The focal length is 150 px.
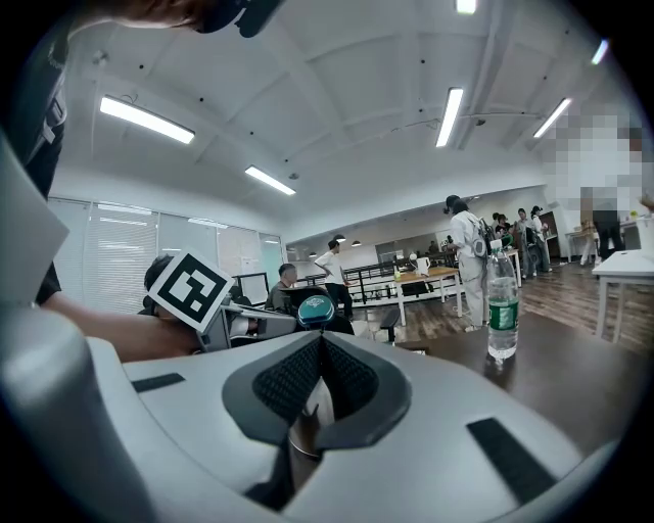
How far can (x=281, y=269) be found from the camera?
5.702ft

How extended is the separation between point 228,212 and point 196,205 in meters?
0.712

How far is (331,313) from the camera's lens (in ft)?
1.008

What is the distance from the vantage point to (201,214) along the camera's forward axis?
244.7 centimetres

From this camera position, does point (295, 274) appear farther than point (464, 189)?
No

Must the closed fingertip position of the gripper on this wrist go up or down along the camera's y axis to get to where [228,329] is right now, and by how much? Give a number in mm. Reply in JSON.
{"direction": "down", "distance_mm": 31}

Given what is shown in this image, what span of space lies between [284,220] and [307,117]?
295.2 centimetres

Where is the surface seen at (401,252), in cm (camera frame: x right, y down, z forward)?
(263.3, -18.2, 512.6)

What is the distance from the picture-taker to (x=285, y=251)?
4.451 m

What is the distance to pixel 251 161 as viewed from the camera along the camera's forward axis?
280.5 centimetres

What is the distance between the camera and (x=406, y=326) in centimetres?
214.7

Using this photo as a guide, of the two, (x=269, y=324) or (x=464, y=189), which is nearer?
(x=269, y=324)

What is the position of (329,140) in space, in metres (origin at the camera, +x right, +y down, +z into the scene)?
(0.073, -2.478, 2.805)

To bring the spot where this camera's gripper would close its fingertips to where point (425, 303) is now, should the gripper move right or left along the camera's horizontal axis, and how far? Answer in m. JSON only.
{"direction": "right", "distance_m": 2.129}

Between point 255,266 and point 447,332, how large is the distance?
3750 millimetres

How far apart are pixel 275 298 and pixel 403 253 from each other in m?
4.848

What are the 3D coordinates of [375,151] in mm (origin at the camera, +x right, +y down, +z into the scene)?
(1178, -2538, 3180)

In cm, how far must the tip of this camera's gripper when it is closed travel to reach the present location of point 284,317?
12.9

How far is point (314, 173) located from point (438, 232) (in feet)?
14.846

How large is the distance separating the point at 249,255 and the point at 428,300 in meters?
4.155

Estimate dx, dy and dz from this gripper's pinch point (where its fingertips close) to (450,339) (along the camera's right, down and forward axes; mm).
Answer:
(471, 253, 341)

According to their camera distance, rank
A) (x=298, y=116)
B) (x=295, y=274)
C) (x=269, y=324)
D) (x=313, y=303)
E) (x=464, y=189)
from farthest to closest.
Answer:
(x=464, y=189), (x=298, y=116), (x=295, y=274), (x=313, y=303), (x=269, y=324)

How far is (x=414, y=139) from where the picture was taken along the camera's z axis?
107.61 inches

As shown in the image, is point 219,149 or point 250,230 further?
point 250,230

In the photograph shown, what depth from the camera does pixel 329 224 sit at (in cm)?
409.7

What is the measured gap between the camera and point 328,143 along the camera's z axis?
113.56 inches

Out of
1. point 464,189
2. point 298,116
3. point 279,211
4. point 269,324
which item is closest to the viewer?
point 269,324
